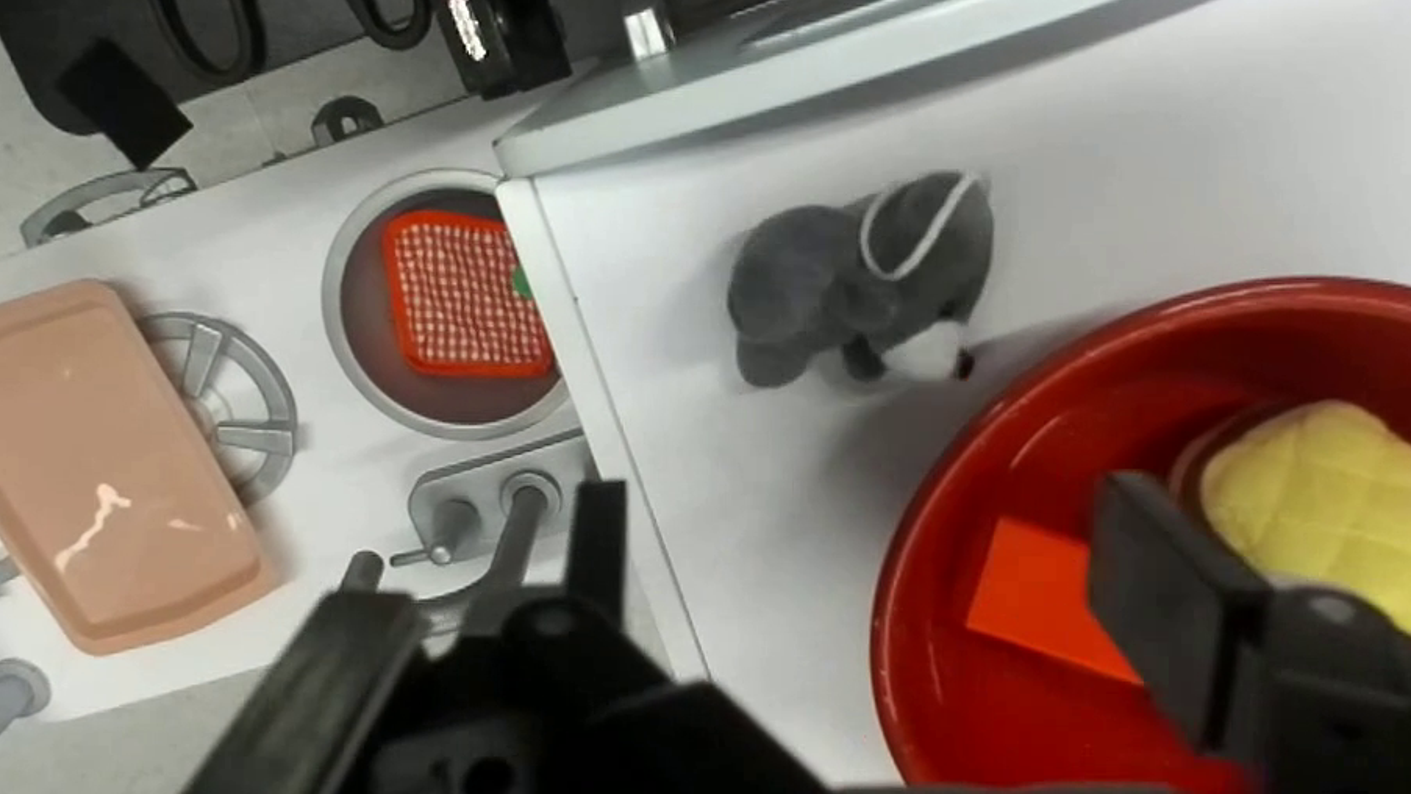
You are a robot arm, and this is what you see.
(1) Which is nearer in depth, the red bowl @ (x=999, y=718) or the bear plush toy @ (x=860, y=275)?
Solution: The bear plush toy
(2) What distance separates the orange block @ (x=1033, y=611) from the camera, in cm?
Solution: ~28.7 cm
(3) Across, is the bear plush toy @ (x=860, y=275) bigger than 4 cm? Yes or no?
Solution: Yes
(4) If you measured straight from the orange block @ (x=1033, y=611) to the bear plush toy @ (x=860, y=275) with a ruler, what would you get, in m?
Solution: ~0.099 m
